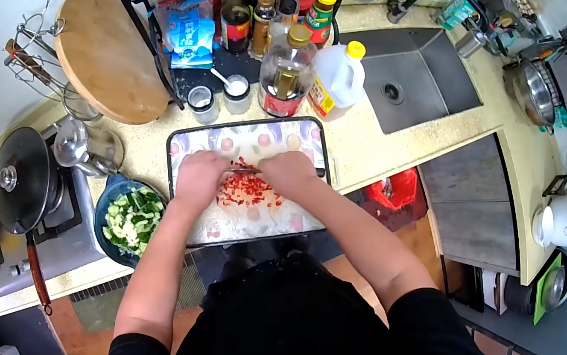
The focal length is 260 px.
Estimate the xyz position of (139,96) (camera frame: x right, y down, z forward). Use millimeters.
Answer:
(-267, -162, 429)

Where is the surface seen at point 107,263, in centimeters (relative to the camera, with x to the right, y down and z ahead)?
(-48.5, 22.7, 57.7)

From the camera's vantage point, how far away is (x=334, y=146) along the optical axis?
0.677 metres

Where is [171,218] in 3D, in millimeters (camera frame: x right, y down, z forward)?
(-190, 67, 413)

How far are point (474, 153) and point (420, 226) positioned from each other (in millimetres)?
690

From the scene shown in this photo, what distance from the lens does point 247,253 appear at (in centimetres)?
139.3

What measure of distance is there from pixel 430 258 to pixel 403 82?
1.278 m

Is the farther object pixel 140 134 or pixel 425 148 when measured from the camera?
pixel 425 148

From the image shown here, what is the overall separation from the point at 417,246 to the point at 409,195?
0.572 m

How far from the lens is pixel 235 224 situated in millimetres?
605

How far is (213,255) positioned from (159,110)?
1.082m

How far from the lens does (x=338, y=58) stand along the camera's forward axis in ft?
1.619

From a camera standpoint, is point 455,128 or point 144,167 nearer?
point 144,167

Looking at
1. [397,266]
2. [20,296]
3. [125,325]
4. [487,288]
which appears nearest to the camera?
[125,325]

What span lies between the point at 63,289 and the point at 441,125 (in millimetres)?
1303

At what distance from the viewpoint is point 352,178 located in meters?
0.675

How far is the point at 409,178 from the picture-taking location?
134.3 cm

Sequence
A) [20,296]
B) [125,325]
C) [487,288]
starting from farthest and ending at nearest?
[487,288], [20,296], [125,325]

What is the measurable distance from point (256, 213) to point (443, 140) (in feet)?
2.106

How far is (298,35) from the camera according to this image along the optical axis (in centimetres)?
38.1

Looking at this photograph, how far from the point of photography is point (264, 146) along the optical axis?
2.115 feet

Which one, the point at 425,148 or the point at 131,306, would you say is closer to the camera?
the point at 131,306

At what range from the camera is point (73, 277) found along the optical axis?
0.544m
